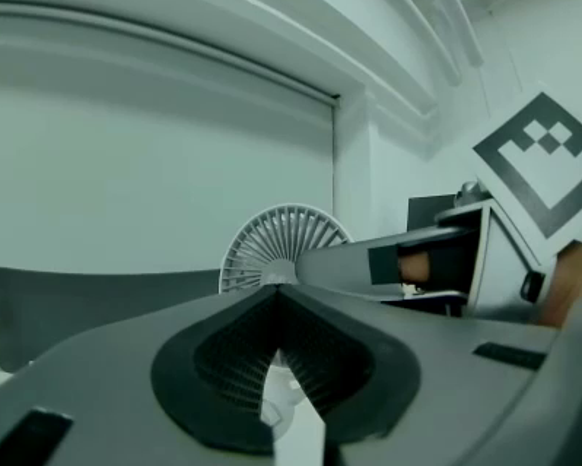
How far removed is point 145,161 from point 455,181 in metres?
1.994

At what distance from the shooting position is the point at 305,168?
40.00 inches

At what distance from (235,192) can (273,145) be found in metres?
0.274

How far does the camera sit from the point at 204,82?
657 millimetres

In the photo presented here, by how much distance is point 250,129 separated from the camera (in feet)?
2.646

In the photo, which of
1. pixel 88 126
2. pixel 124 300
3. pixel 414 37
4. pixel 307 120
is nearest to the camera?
pixel 124 300

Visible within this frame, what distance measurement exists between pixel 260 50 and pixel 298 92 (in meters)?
0.304

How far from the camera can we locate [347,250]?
13.5 cm

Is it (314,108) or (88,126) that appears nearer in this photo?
(88,126)

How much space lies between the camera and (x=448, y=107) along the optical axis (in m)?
1.431

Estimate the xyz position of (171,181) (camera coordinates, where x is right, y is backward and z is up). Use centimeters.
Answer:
(-39.5, -65.2, 15.5)

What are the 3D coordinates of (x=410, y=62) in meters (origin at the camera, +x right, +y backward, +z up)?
(0.863, -1.126, 1.109)

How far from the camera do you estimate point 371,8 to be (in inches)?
32.40

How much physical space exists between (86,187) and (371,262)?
0.751 meters

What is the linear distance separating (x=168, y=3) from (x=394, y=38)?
4.330 ft

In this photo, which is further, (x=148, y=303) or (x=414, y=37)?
(x=414, y=37)

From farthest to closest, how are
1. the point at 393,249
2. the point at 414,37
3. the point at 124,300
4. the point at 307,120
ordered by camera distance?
the point at 414,37 > the point at 307,120 > the point at 124,300 > the point at 393,249

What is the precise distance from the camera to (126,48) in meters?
0.455

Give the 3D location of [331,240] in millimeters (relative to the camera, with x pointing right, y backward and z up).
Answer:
(31, -169, -6)

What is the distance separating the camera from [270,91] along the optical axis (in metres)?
0.843

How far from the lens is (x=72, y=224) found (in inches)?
18.88

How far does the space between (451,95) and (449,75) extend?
495 mm

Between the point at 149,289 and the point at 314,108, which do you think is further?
the point at 314,108
